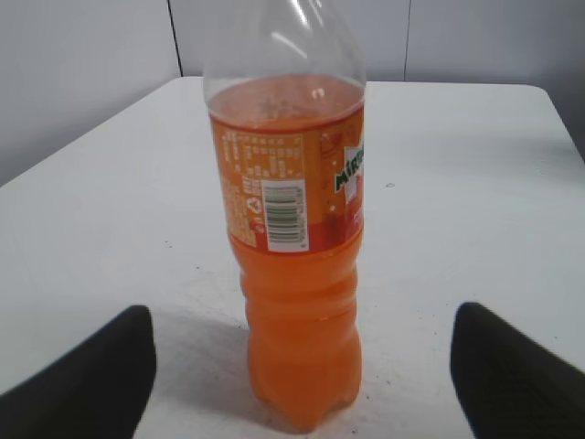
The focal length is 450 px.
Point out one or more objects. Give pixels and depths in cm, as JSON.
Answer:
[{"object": "bottle", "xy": [298, 266], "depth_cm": 17.3}]

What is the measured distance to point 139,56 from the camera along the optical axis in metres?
0.697

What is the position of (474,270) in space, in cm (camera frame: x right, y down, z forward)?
(12.8, 4.6, 31.7)

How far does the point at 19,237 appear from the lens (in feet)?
1.244

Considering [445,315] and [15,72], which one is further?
[15,72]

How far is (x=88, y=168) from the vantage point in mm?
491

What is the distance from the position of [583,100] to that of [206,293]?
24.39 inches

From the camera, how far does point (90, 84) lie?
2.030ft

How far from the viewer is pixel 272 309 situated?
7.37 inches

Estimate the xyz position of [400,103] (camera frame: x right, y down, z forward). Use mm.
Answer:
(147, -138, 615)

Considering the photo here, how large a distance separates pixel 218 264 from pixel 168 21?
0.559 meters

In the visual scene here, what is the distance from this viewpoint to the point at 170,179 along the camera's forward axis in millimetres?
461

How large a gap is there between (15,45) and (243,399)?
1.613 ft

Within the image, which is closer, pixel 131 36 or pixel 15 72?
pixel 15 72

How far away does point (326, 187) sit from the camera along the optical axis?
6.32 inches

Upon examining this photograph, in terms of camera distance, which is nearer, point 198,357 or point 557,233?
point 198,357

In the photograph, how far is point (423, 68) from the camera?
27.19 inches

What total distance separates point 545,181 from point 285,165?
1.158 feet
